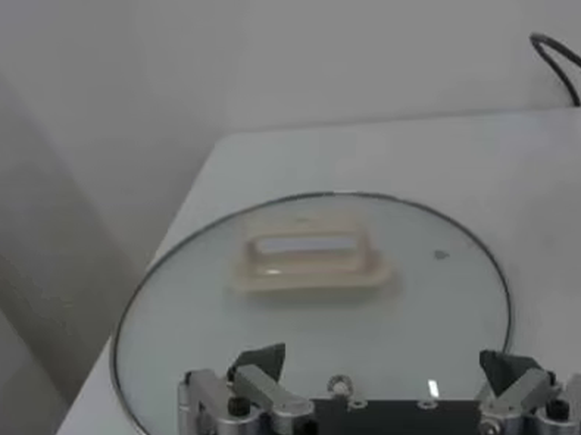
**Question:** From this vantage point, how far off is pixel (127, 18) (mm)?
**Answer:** I'd estimate 586 mm.

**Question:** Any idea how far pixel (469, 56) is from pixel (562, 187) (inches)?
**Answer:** Roughly 8.2 in in a straight line.

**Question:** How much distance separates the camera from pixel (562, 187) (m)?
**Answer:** 0.423 m or so.

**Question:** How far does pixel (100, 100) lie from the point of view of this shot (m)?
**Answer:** 0.643 m or so.

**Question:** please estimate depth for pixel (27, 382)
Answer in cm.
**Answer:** 66.1 cm.

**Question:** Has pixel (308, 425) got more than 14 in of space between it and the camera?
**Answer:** Nope

